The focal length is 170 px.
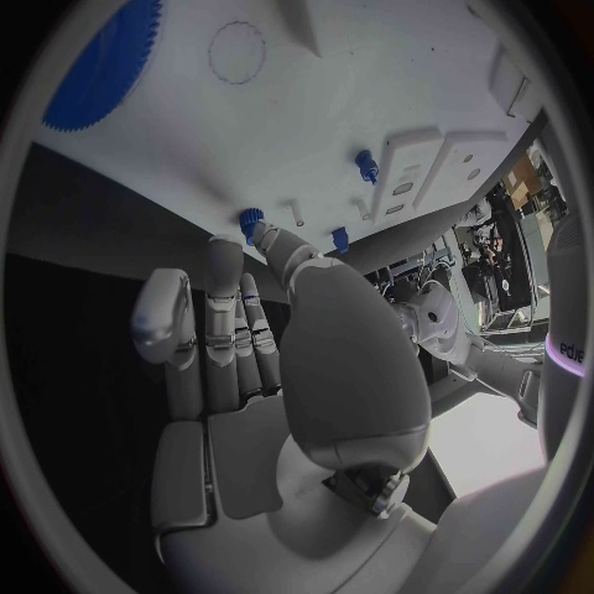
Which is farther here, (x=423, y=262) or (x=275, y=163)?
(x=423, y=262)

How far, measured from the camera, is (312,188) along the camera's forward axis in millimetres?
127

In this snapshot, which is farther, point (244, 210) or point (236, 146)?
point (244, 210)

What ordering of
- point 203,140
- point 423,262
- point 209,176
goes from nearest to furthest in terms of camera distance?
point 203,140 < point 209,176 < point 423,262

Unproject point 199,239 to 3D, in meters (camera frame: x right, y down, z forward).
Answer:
(-0.091, -0.045, 0.146)

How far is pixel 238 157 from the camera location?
82 millimetres

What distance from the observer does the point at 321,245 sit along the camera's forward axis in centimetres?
23.7

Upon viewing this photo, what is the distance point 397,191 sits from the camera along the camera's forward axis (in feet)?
0.452

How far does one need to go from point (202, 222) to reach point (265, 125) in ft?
0.264

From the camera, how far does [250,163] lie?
0.293 feet

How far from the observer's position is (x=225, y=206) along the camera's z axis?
4.49 inches

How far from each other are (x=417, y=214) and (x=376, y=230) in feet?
0.254

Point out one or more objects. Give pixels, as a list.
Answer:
- toothed blue gear (105, 66)

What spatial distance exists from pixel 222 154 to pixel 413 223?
335mm

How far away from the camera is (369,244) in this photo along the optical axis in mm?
305

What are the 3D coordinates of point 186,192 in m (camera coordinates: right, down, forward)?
(-0.070, -0.055, 0.088)

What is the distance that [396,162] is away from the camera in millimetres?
101
